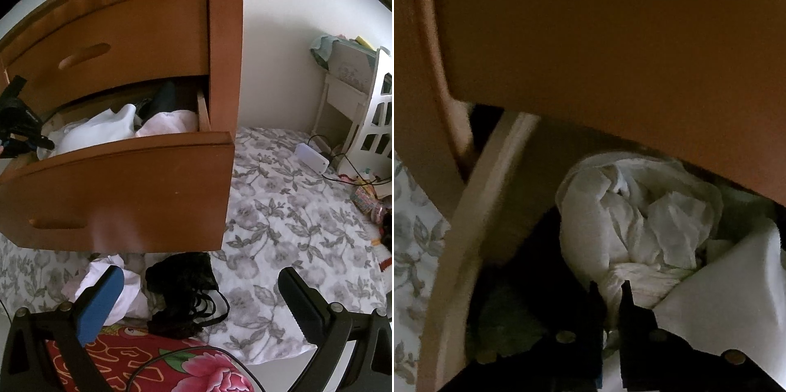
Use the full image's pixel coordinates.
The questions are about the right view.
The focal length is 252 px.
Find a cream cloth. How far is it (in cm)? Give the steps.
Location: (640, 229)
Edge pixels: (596, 154), (679, 283)
Apparent span = √((679 − 596)² + (283 − 154)²) = 153 px
Real span ≈ 9.5 cm
Depth = focal length × real span / apparent span = 252 × 9.5 / 153 = 15.6 cm
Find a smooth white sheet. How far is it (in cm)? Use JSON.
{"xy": [730, 311], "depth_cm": 13.0}
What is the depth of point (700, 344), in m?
0.125
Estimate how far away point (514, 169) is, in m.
0.161
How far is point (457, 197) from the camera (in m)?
0.138
